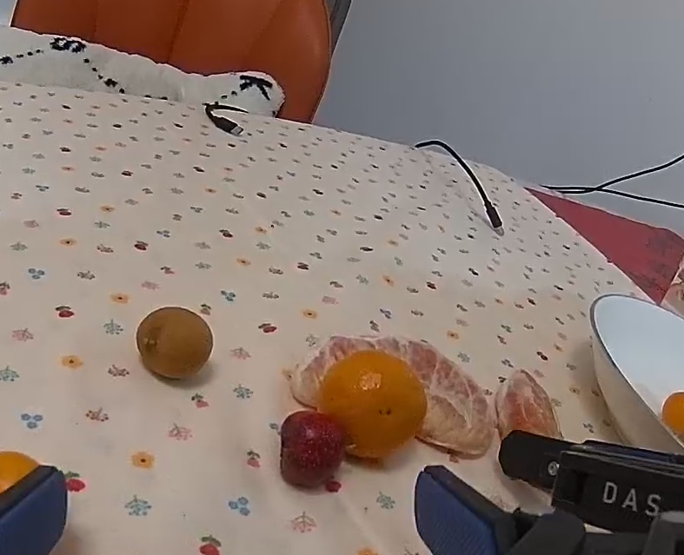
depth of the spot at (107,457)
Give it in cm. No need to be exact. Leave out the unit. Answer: 19
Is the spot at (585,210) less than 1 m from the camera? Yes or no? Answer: Yes.
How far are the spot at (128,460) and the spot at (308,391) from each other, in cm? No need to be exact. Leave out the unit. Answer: 8
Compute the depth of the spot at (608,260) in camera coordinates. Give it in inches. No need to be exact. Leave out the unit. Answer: 25
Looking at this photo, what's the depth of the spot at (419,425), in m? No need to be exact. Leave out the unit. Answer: 0.24
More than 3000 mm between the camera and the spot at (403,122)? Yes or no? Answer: No.
